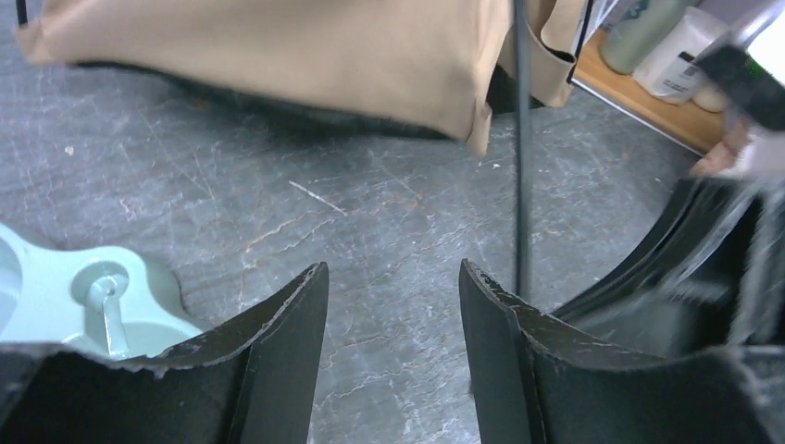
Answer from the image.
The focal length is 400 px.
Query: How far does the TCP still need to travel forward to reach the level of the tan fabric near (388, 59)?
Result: approx. 15.6 cm
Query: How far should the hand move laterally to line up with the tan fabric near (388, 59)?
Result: left 0.4 cm
